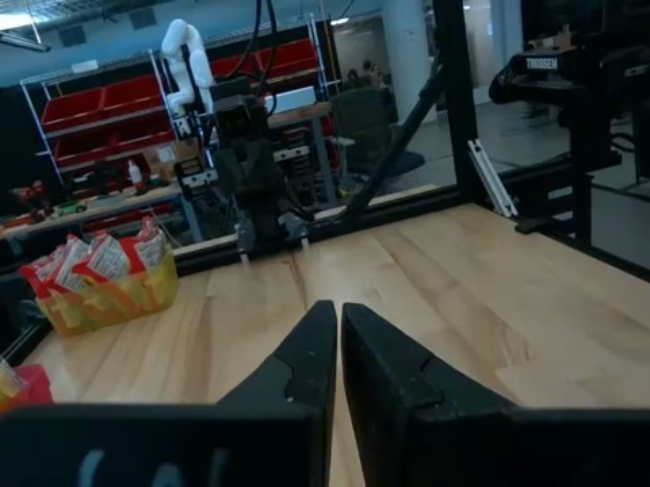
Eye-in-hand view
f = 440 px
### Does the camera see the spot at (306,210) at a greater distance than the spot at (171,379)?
yes

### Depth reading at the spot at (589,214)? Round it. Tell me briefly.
The spot at (589,214) sits about 0.8 m away.

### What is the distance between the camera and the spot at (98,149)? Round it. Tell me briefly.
Maybe 4.2 m.

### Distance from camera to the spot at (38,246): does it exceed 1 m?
yes

